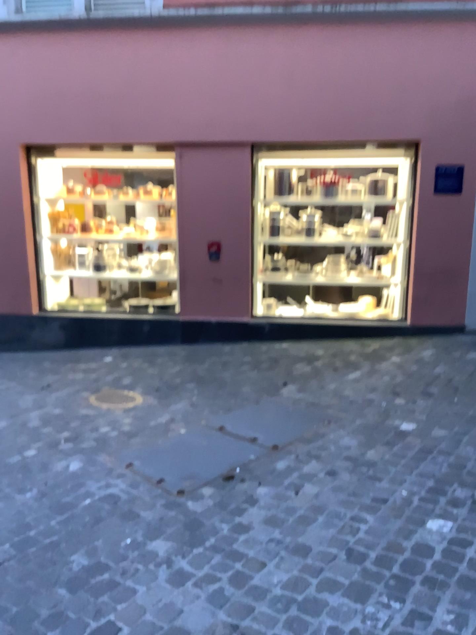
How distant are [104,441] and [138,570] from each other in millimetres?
1444

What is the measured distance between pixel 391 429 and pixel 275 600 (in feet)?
5.69

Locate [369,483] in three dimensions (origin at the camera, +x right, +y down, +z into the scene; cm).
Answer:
(65, 86, 263)

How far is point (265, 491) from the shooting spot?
2633 millimetres

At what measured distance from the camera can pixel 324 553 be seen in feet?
6.82

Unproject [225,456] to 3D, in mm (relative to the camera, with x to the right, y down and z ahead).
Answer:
(-66, 848, 3094)

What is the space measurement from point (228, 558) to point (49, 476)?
4.28 ft

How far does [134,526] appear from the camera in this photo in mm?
2371

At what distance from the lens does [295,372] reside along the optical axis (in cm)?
480

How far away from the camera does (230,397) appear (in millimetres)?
4219

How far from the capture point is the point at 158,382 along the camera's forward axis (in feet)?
15.6

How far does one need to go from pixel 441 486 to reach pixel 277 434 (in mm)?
1104

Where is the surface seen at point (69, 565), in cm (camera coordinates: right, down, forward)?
(-66, 101, 211)

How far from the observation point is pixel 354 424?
3.45 meters

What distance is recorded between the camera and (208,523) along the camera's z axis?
237cm

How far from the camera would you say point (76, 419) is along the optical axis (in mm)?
3863
